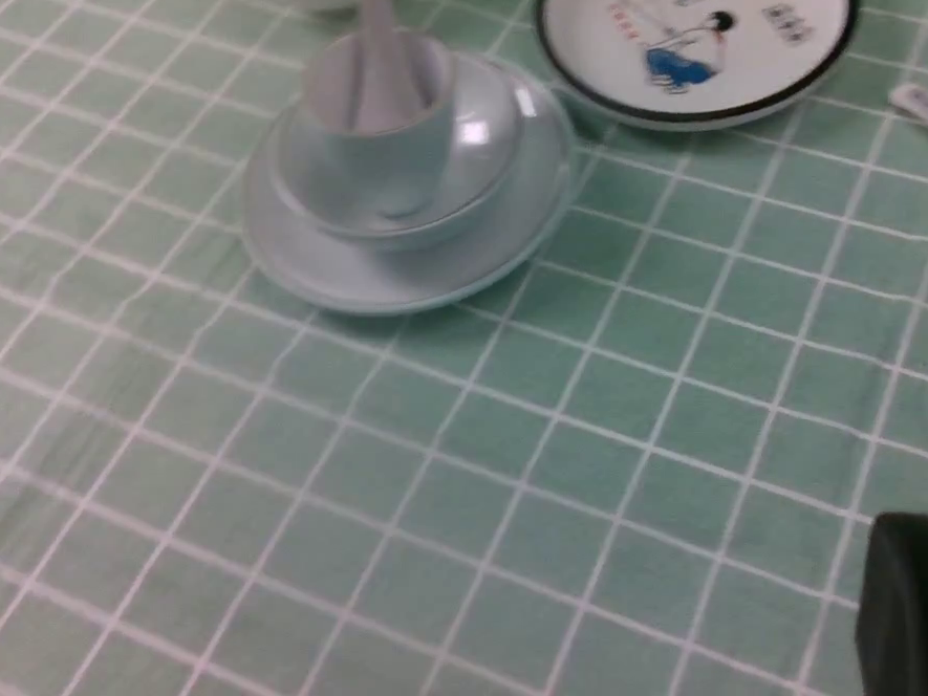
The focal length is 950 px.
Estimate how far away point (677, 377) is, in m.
0.468
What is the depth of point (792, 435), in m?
0.449
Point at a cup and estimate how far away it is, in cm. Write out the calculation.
Location: (360, 168)
Opposite edges: (296, 106), (449, 158)
Size in pixels = sqrt((449 - 296)^2 + (158 - 106)^2) = 162 px
Real size: about 7.4 cm
Depth = focal length * real size / size in pixels = 950 * 7.4 / 162 = 43.4 cm
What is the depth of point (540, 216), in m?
0.501
